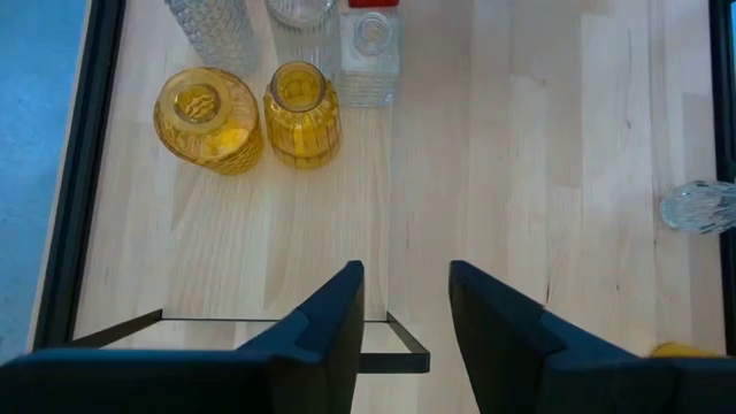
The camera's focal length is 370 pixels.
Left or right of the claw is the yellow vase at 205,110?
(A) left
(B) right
A
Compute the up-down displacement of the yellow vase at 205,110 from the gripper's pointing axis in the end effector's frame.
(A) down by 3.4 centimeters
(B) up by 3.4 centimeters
B
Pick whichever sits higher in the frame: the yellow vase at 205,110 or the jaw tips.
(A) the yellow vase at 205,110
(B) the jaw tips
A
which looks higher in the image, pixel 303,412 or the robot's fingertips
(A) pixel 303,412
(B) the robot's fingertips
B
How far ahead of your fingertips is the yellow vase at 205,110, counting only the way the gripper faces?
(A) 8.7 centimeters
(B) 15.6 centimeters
B
